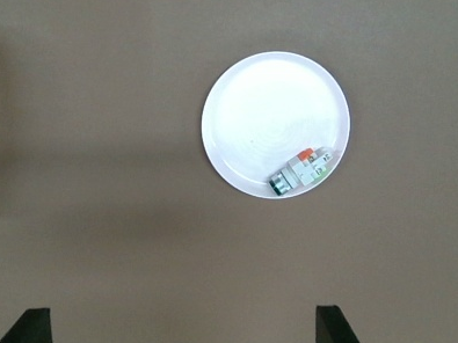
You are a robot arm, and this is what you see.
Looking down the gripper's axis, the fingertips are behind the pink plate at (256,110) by 41.8 cm.
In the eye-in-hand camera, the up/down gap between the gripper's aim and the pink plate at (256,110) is 6.5 cm up.
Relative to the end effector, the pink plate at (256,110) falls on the right.
